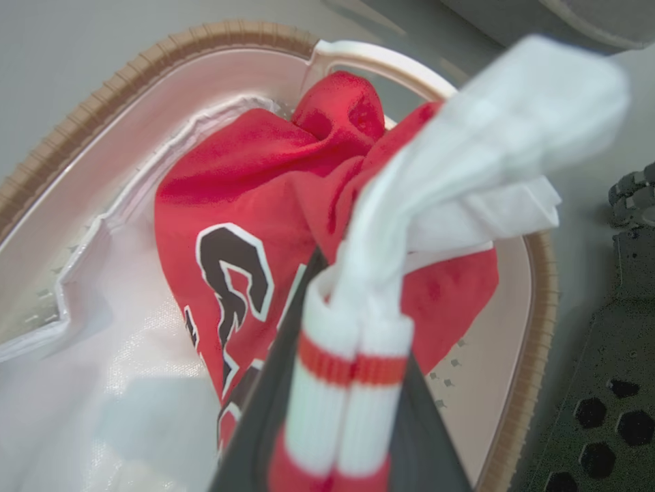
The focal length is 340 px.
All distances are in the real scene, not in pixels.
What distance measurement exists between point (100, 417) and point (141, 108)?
0.17 m

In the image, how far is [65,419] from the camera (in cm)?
17.2

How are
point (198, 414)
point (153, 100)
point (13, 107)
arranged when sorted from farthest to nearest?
1. point (13, 107)
2. point (198, 414)
3. point (153, 100)

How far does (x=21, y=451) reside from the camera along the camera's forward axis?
0.490 ft

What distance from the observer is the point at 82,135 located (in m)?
0.13

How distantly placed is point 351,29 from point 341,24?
0.01m

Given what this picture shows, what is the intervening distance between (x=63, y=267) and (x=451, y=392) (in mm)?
223

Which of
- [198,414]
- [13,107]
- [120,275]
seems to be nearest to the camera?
[120,275]

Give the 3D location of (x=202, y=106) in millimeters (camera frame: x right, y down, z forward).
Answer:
(-65, -73, 171)

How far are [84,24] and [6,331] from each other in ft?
0.96

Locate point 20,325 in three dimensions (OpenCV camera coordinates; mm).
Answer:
(-140, 36, 148)

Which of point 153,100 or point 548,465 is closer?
point 153,100

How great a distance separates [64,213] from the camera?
140 mm

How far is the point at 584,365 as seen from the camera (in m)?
0.31

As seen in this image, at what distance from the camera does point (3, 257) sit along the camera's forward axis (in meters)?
0.12

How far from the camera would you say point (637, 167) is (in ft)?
1.39

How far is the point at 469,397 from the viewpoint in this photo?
0.641ft

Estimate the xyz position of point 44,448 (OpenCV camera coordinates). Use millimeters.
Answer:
(-139, 100, 160)

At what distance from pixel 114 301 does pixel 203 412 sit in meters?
0.09

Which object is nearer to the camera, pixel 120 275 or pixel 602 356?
pixel 120 275

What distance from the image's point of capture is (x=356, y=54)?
0.507 feet

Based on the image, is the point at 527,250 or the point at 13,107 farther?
the point at 13,107

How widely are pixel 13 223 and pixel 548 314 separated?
0.803ft
